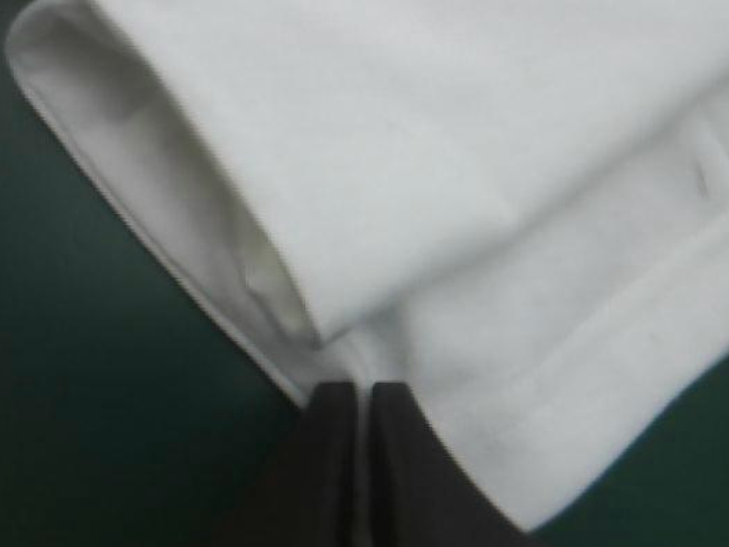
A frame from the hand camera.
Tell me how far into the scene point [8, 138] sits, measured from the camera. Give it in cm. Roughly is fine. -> Approximately 11 centimetres.
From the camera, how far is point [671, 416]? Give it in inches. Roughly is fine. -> Roughly 6 inches from the viewpoint.
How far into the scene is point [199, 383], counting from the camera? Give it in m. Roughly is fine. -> The camera is 0.12 metres from point [199, 383].
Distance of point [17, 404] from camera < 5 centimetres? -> No.
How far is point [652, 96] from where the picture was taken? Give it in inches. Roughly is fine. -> I'd say 5 inches.
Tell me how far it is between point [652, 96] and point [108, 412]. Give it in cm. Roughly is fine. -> Close to 12 centimetres.
